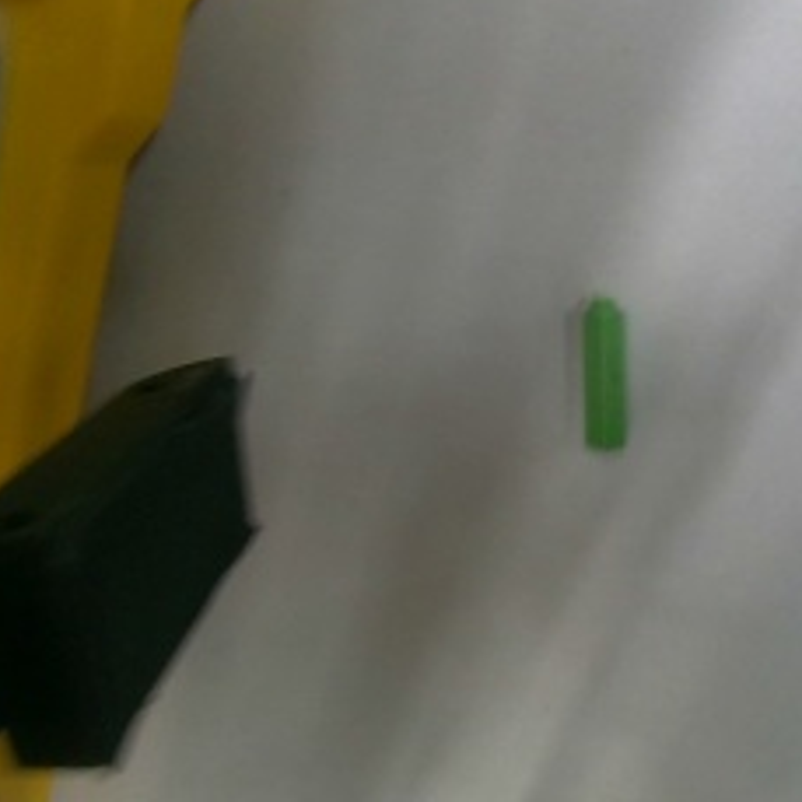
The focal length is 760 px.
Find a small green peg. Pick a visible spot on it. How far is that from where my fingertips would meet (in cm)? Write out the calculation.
Where the fingertips would meet: at (575, 395), depth ≈ 11.2 cm
Small green peg: at (604, 376), depth ≈ 13.0 cm
Forward = object depth - fingertip depth = 13.0 - 11.2 = 1.8 cm
Right of the fingertips ≈ 0.6 cm
Down from the fingertips ≈ -0.3 cm
Distance = √(forward² + right² + down²) = √(1.8² + 0.6² + (-0.3)²) = 1.9 cm
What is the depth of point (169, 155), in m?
0.133
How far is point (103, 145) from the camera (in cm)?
11.6
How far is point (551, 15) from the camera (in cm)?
11.8
